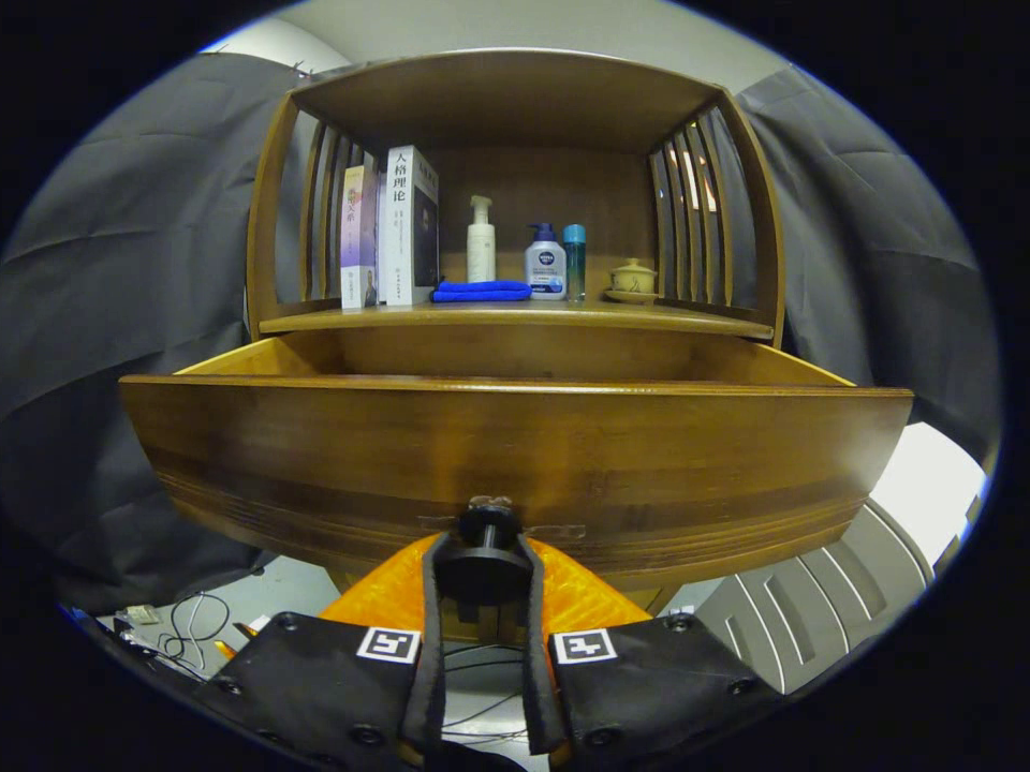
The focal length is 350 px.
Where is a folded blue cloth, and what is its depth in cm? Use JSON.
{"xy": [481, 291], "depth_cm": 45.7}
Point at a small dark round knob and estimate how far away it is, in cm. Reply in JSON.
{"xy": [485, 528], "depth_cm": 12.7}
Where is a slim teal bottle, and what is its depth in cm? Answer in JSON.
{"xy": [574, 263], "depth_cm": 49.3}
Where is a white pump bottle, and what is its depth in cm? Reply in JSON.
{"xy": [481, 242], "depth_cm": 48.4}
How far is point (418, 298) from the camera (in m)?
0.449
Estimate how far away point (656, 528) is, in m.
0.136
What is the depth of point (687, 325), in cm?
26.9
